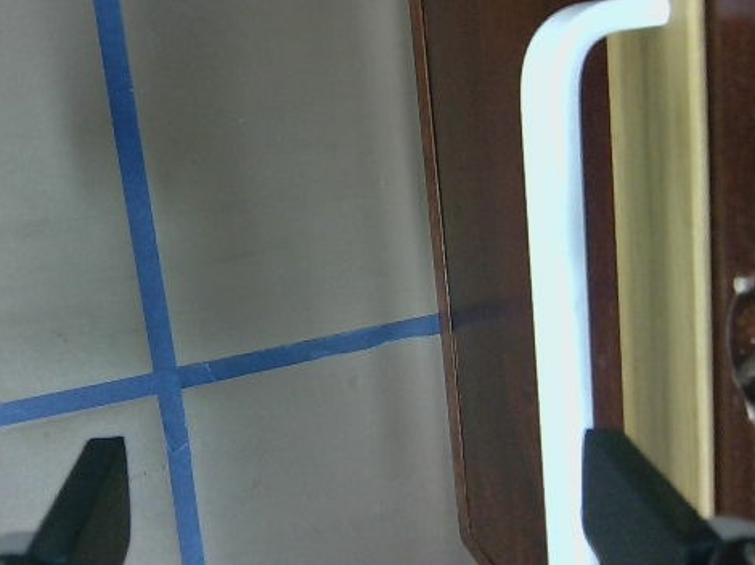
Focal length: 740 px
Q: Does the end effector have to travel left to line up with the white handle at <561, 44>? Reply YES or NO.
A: NO.
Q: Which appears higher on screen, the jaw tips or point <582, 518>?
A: The jaw tips.
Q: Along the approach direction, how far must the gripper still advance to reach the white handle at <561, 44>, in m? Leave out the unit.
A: 0.013
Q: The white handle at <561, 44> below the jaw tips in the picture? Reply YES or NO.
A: NO.
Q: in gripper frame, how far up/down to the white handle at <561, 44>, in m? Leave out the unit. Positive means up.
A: 0.087
